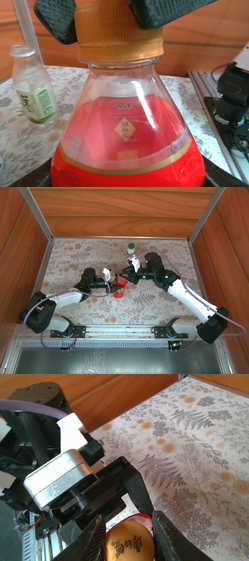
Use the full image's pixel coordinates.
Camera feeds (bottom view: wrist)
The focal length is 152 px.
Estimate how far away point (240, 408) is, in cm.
48.0
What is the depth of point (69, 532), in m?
0.14
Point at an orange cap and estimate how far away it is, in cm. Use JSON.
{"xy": [128, 545], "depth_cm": 8.1}
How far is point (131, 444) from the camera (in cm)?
53.5
